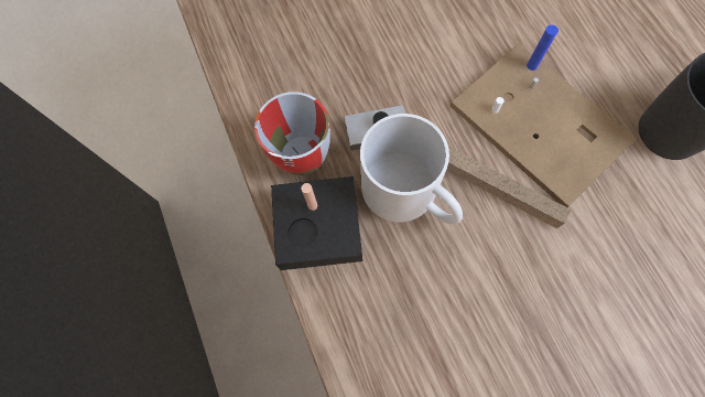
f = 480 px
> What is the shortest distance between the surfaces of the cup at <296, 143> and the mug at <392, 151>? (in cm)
4 cm
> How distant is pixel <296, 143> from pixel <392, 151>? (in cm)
11 cm
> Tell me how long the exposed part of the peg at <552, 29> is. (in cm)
7 cm
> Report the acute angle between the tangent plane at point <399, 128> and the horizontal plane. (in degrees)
90°
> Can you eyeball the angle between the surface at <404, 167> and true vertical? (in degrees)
90°
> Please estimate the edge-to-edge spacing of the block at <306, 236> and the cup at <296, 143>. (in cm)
1 cm
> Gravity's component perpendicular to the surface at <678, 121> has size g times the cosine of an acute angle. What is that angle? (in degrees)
88°
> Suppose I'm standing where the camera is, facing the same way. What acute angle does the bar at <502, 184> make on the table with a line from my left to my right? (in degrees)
31°
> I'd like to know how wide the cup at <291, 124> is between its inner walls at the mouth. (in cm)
7 cm
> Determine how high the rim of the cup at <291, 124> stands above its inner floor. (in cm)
7 cm
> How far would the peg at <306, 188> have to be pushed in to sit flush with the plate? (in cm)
5 cm
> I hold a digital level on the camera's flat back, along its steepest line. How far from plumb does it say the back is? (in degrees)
71°
